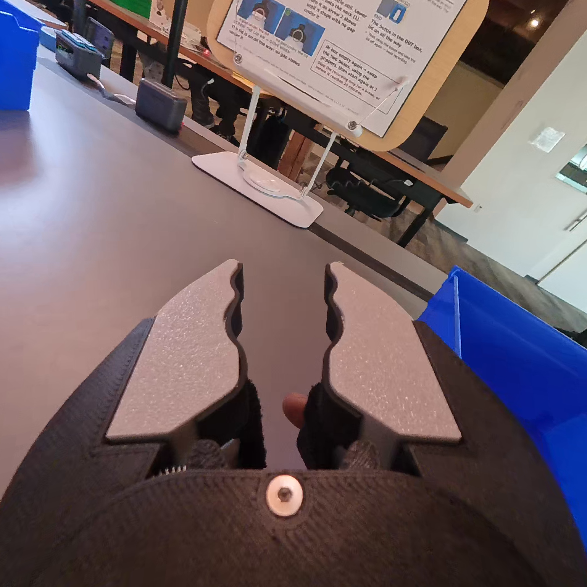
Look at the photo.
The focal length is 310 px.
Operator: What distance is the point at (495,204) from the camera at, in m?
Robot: Roughly 4.122 m
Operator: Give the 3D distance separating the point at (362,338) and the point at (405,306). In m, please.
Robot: Roughly 0.392 m
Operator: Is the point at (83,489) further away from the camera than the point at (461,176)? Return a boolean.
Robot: False
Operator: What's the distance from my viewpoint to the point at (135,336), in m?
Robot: Roughly 0.085 m
